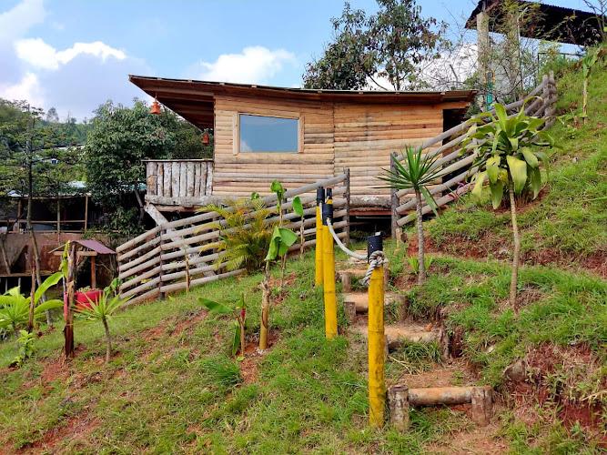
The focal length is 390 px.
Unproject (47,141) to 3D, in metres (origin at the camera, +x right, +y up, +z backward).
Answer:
(-10.28, 3.46, -15.64)

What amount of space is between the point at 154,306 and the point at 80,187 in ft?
44.4

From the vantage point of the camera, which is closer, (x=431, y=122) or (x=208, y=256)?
(x=208, y=256)

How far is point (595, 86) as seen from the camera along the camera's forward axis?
29.9ft

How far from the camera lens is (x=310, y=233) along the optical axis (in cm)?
790

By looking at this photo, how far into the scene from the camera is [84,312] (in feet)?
15.9

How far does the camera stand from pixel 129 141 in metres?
15.0

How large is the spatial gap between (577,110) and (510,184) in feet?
21.6

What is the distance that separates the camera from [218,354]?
14.4 ft

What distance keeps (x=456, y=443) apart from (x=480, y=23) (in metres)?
14.6

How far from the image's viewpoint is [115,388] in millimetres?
4363

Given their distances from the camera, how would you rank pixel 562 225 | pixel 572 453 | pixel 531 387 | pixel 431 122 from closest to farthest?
pixel 572 453 < pixel 531 387 < pixel 562 225 < pixel 431 122

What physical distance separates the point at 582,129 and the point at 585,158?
1.82 m

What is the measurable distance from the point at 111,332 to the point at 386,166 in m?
7.61

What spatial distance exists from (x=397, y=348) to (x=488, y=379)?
2.95 feet

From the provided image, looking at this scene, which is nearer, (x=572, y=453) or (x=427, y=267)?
(x=572, y=453)

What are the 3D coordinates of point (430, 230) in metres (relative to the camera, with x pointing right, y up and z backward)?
(1.96, -0.05, -5.98)

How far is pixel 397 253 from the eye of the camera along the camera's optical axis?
5848 mm

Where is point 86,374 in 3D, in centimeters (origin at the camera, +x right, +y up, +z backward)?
(-264, -179, -474)

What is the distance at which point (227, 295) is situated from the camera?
6273 mm

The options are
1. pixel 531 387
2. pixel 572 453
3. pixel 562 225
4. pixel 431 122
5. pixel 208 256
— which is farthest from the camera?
pixel 431 122

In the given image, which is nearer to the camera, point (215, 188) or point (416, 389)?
point (416, 389)

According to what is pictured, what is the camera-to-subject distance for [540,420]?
254 cm
